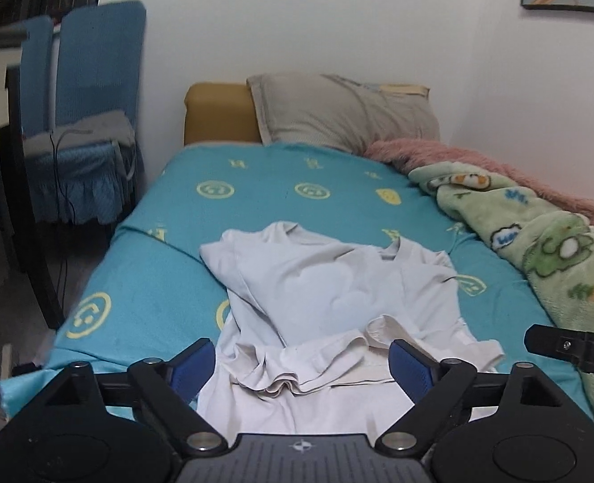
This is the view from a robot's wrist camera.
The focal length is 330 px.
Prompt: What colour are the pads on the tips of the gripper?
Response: Dark blue

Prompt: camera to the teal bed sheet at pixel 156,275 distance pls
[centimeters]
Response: 40.0 centimetres

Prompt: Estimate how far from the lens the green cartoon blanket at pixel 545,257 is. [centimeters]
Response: 51.0 centimetres

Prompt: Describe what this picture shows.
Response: A black gripper is in front of a rumpled white garment lying on a bed with a patterned teal sheet, with a pillow and blankets further back.

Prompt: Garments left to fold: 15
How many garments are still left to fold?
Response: There are 15 garments left to fold.

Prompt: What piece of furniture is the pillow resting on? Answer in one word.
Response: Bed

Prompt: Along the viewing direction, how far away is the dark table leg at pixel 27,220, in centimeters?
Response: 59.5 centimetres

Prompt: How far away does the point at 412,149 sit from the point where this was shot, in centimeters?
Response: 94.1 centimetres

